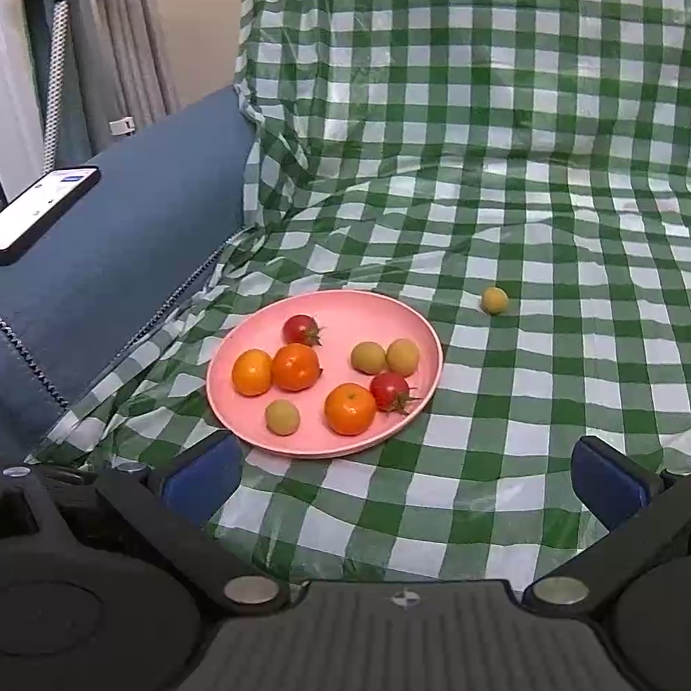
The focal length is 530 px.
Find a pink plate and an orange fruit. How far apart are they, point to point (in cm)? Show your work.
Pink plate: pixel (349, 315), depth ≈ 50.9 cm
Orange fruit: pixel (349, 407), depth ≈ 39.0 cm
Gap in the image plane ≈ 7.0 cm
Depth gap = 50.9 − 39.0 = 11.9 cm
Straight-line distance = √(gap in the image plane² + depth gap²) = √(7.0² + 11.9²) = 13.8 cm
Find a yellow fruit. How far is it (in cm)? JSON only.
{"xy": [404, 356], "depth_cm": 44.5}
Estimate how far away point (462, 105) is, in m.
0.718
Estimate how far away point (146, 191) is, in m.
0.489
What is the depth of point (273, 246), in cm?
64.1
